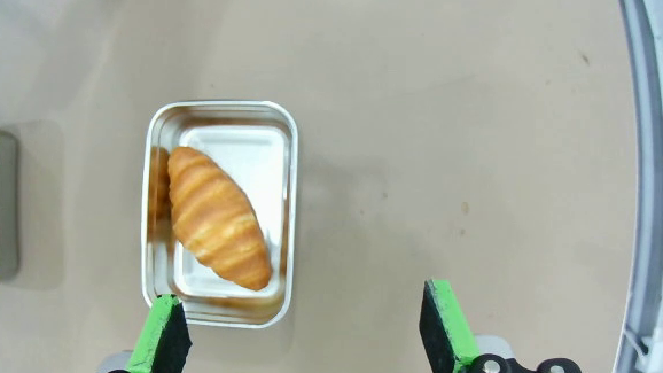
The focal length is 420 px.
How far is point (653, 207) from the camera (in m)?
0.711
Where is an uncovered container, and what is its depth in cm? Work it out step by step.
Location: (248, 136)
Edges: (143, 210), (295, 215)
Apparent size = sqrt((295 - 143)**2 + (215 - 210)**2) = 152 px
Physical size ~ 13.4 cm
Depth = focal length * physical size / apparent size = 420 * 13.4 / 152 = 37.0 cm
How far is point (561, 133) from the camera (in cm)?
37.2
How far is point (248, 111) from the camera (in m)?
0.370
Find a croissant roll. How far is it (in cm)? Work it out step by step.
Location: (212, 216)
Edges: (168, 173), (270, 275)
Apparent size = sqrt((270 - 168)**2 + (275 - 173)**2) = 144 px
Physical size ~ 12.9 cm
Depth = focal length * physical size / apparent size = 420 * 12.9 / 144 = 37.6 cm
